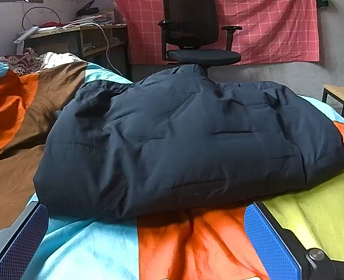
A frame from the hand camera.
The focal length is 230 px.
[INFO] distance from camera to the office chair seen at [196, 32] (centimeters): 169.0
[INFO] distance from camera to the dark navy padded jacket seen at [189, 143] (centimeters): 29.5
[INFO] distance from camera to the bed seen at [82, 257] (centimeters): 24.1
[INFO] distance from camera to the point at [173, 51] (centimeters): 151.4
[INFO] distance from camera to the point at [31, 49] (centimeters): 85.9
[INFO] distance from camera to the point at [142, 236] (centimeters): 28.5
